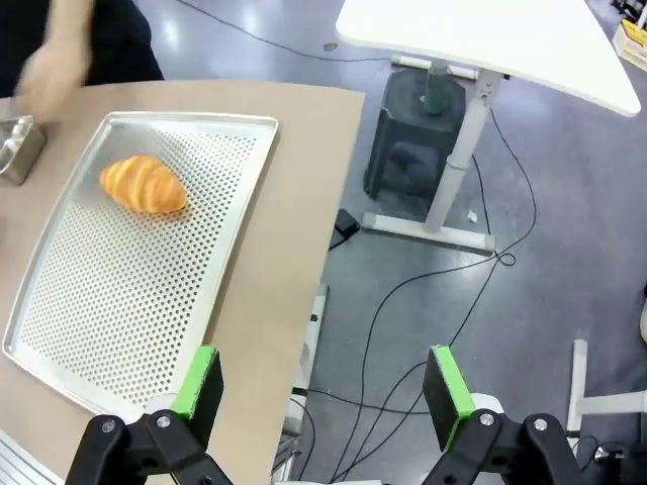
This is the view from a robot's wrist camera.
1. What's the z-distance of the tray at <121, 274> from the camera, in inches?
15.4 inches
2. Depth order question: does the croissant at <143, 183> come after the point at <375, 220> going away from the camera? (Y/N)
N
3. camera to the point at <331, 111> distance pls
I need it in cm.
46.8 centimetres
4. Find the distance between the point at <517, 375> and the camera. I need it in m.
1.126 metres
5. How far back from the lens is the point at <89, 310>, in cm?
37.4 centimetres
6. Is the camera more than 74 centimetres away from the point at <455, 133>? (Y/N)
Y
